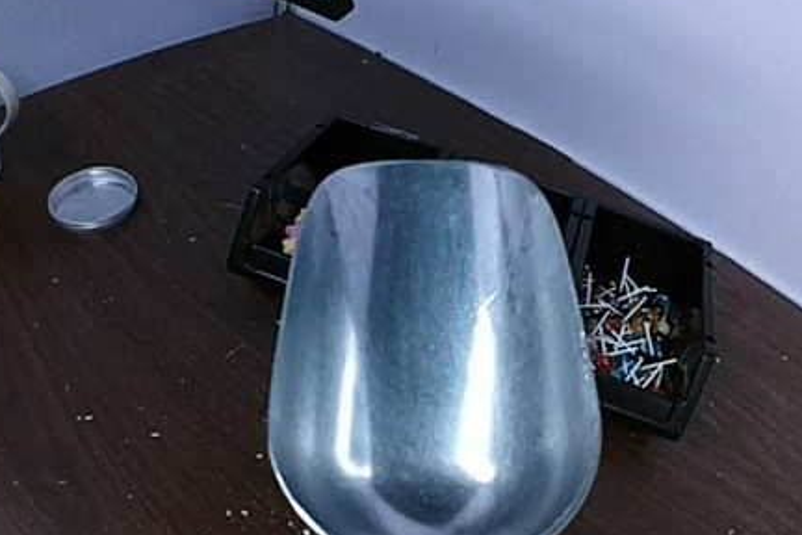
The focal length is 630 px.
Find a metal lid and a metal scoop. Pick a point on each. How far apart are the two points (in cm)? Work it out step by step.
Metal lid: at (91, 199), depth ≈ 53.1 cm
Metal scoop: at (433, 420), depth ≈ 11.5 cm
Difference across the image ≈ 33.0 cm
Depth difference = 53.1 - 11.5 = 41.6 cm
Distance = sqrt(difference across the image^2 + depth difference^2) = sqrt(33.0^2 + 41.6^2) = 53.1 cm
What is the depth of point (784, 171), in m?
0.577
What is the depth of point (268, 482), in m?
0.375
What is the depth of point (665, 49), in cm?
61.0
